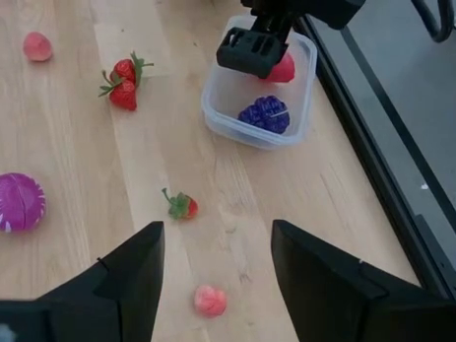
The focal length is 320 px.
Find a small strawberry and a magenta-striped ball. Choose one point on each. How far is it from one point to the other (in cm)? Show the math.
Small strawberry: pixel (182, 206), depth ≈ 33.3 cm
Magenta-striped ball: pixel (13, 201), depth ≈ 27.9 cm
Difference in the image plane ≈ 14.9 cm
Depth difference = 33.3 − 27.9 = 5.4 cm
Total distance = √(difference in the image plane² + depth difference²) = √(14.9² + 5.4²) = 15.8 cm
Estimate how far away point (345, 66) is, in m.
1.741
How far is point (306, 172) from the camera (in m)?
0.391
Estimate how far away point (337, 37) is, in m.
1.832
